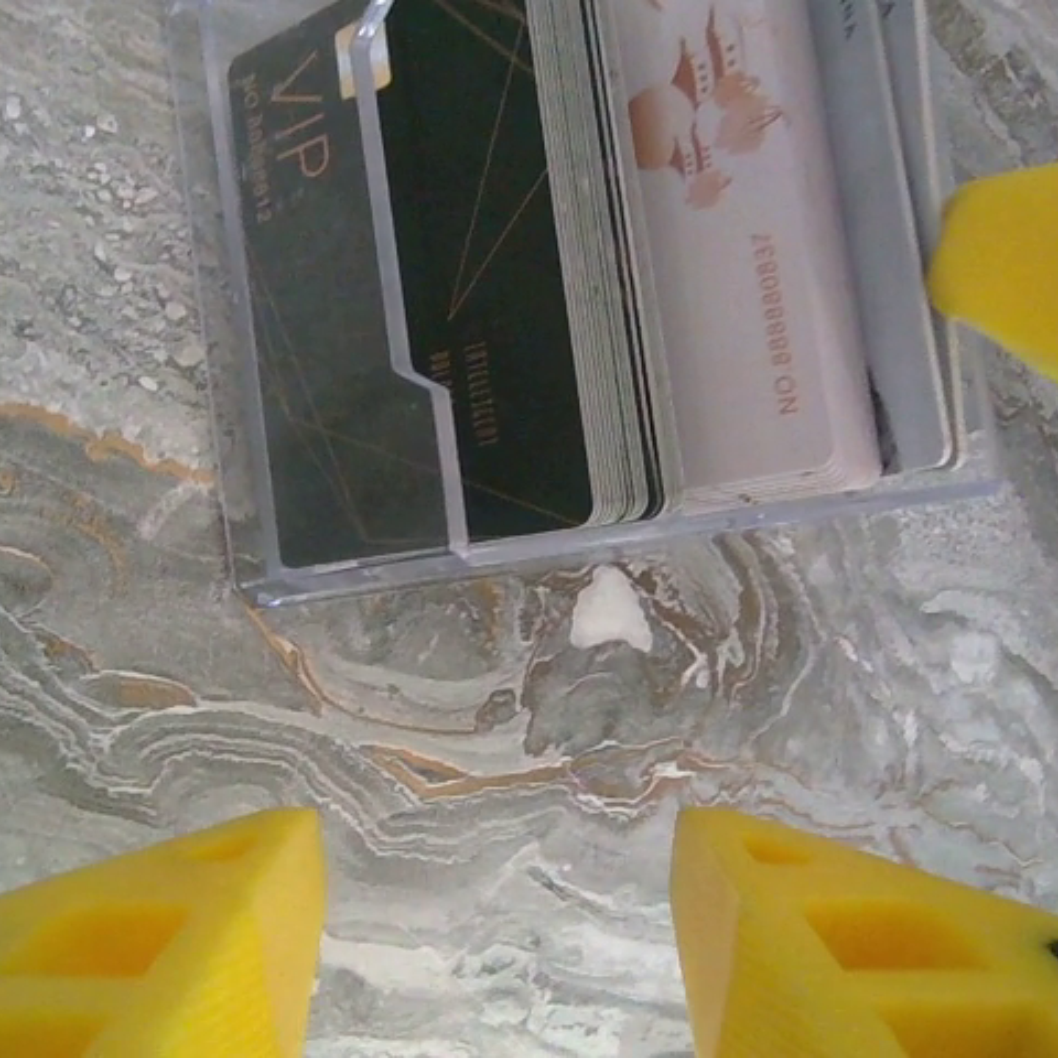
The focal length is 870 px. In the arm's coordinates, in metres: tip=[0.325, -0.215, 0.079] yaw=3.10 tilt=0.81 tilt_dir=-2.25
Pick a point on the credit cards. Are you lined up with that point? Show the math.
Credit cards: pixel (497, 265)
Spot straight below the gripper: (300, 793)
Error right in the picture ≈ 0.008 m
Error up in the picture ≈ 0.075 m
Picture right, in the arm's axes = (cos(yaw), sin(yaw)) = (cos(3.10), sin(3.10)) = (-0.999, 0.042)
Picture up, in the arm's axes = (-sin(yaw), cos(yaw)) = (-0.042, -0.999)
Move = error right × picture right + error up × picture up = 0.008 × (-0.999, 0.042) + 0.075 × (-0.042, -0.999) = (-0.011, -0.075) m
New position = tip + move = (0.325, -0.215) + (-0.011, -0.075) = (0.314, -0.290) m
Length of the move = √((-0.011)² + (-0.075)²) = 0.076 m
Lined up (within 0.02 m)? 0.076 ≥ 0.02, so no
